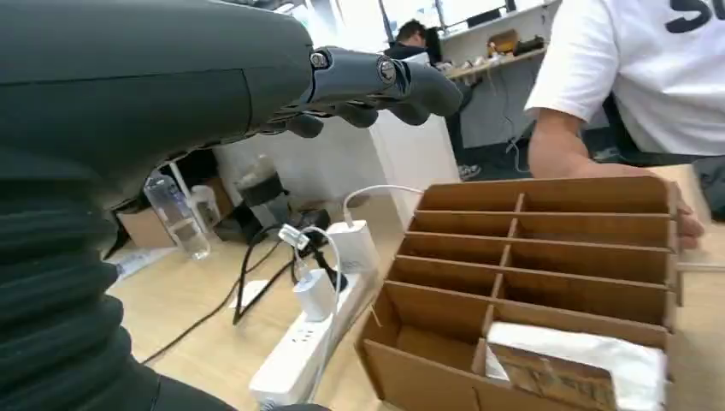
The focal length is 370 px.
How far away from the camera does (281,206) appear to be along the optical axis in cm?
65.2

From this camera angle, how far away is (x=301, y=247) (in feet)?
1.35

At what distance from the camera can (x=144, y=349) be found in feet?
1.75

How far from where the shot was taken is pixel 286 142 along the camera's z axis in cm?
76.7

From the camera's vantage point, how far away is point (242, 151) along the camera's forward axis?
32.72 inches

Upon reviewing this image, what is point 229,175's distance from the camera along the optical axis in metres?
0.88
